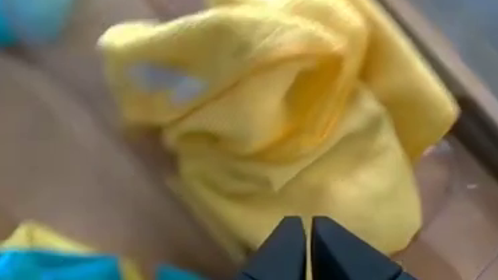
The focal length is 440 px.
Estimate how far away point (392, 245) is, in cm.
25.2
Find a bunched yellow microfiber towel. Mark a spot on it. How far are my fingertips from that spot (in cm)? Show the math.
Where the fingertips would meet: pixel (314, 235), depth ≈ 10.9 cm
Bunched yellow microfiber towel: pixel (289, 106), depth ≈ 22.8 cm
Ahead = object depth - fingertip depth = 22.8 - 10.9 = 11.9 cm
Right of the fingertips ≈ -0.1 cm
Down from the fingertips ≈ -4.7 cm
Total distance = sqrt(ahead^2 + right^2 + down^2) = sqrt(11.9^2 + (-0.1)^2 + (-4.7)^2) = 12.8 cm
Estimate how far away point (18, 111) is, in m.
0.262
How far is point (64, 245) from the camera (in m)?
0.256
